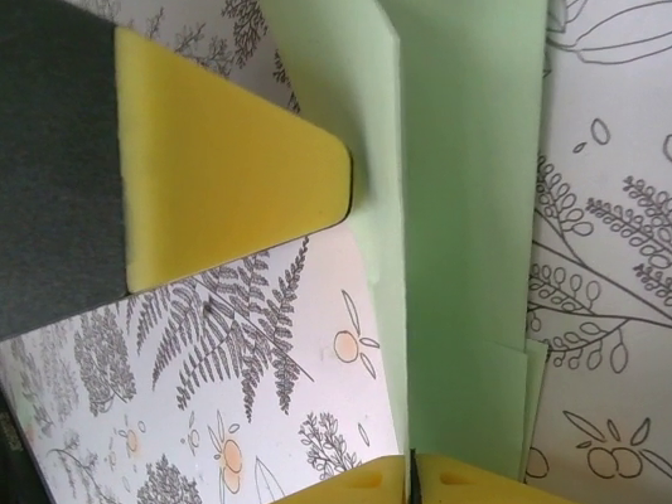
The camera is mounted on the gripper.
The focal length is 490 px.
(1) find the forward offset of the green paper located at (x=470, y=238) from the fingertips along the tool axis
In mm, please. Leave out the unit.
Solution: 20
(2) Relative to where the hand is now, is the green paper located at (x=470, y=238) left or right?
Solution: right
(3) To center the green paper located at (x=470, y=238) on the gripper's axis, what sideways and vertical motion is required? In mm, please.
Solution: right by 12; up by 40
